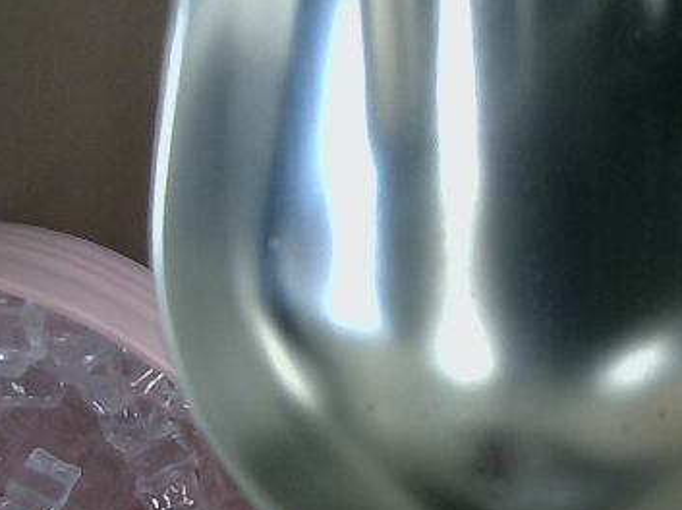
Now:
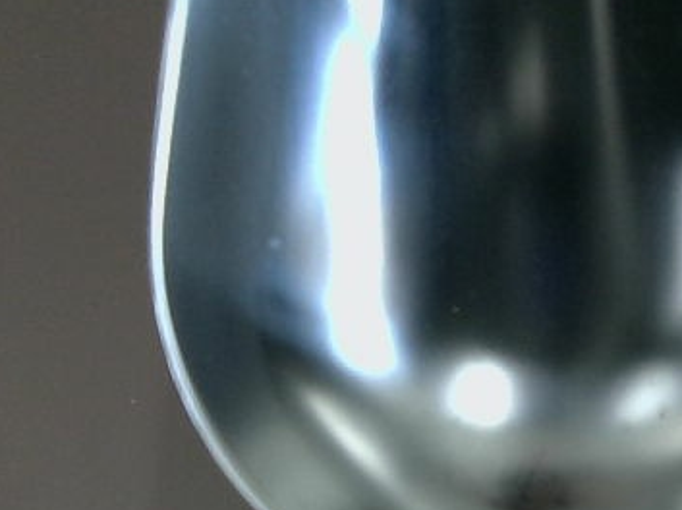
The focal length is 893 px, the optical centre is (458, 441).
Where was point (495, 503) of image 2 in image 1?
moved
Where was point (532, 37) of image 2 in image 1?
moved
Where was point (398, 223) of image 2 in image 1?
moved
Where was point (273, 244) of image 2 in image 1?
moved
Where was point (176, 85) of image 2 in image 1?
moved
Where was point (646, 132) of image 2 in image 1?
moved
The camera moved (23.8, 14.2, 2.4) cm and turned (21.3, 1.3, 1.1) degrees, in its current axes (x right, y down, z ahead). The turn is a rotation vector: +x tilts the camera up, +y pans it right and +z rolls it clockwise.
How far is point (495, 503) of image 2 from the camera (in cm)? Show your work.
Same point in image 1: it moved, so can't triangulate
Depth ~ 11.7 cm
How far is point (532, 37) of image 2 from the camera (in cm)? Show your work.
Same point in image 1: it moved, so can't triangulate
Depth ~ 12.2 cm
